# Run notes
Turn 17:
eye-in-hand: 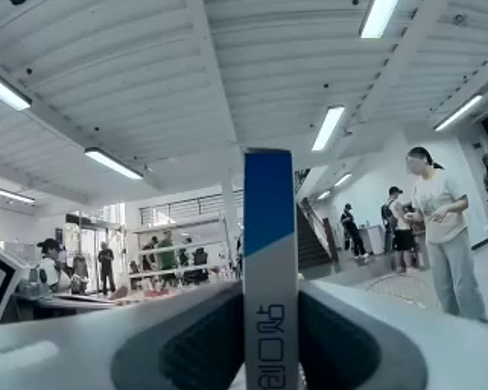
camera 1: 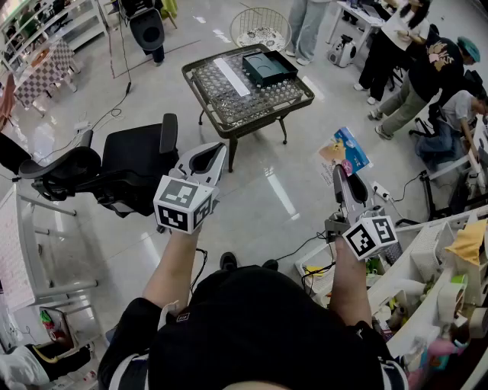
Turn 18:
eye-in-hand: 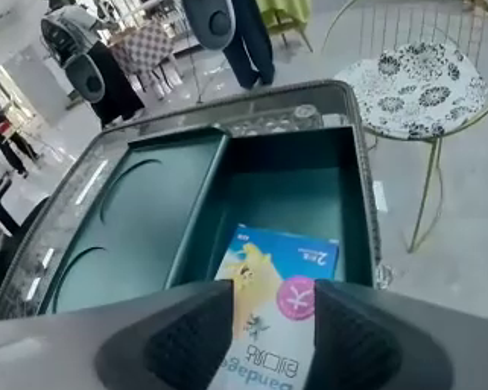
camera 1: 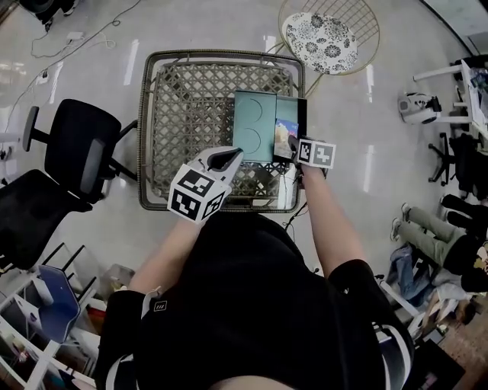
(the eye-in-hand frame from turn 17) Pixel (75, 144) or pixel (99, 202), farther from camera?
Pixel (99, 202).

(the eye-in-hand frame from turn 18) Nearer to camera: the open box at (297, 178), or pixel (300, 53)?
The open box at (297, 178).

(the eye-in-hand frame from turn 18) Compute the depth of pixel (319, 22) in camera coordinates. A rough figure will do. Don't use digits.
Two hundred twenty-four centimetres.

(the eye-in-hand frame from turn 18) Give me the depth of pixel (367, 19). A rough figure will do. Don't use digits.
One hundred ninety-four centimetres.

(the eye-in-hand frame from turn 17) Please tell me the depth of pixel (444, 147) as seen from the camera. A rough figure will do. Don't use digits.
Three hundred fifty-three centimetres.

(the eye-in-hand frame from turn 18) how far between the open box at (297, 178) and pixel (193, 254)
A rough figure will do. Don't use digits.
Twelve centimetres.

